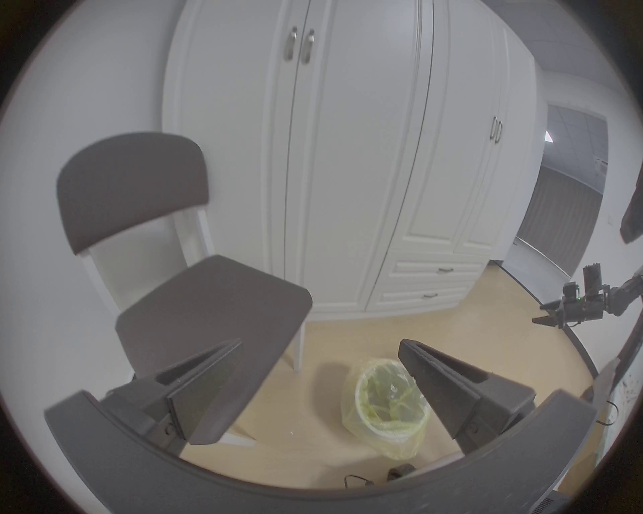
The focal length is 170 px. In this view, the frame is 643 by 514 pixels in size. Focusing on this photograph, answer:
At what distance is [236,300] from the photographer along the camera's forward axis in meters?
0.366

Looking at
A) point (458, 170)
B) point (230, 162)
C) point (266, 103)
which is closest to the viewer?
point (266, 103)

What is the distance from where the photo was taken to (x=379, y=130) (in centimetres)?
42.2

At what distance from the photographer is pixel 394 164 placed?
0.484m

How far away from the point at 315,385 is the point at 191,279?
58.4 centimetres

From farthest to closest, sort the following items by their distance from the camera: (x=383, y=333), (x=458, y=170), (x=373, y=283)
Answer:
1. (x=383, y=333)
2. (x=373, y=283)
3. (x=458, y=170)

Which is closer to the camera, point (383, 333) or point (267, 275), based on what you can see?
point (267, 275)

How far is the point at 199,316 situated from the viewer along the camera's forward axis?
0.309 m

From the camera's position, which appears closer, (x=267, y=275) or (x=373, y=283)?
(x=267, y=275)

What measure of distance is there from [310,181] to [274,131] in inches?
6.89

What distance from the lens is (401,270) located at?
2.403 feet

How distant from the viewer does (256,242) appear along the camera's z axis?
572 mm

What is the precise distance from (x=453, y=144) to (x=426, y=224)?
1.073 feet

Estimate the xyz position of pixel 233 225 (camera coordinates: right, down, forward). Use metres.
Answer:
(-0.283, -0.107, 0.524)

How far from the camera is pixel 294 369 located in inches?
24.36

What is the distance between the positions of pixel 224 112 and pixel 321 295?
745 millimetres

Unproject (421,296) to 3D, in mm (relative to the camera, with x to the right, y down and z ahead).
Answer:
(562, 218, 871)

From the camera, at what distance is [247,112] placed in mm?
353

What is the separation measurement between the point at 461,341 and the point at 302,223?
1.108 meters

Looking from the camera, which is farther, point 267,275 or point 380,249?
point 380,249

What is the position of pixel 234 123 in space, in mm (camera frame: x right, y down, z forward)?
(-232, -363, 363)

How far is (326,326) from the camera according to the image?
850 millimetres

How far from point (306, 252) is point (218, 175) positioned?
384 mm
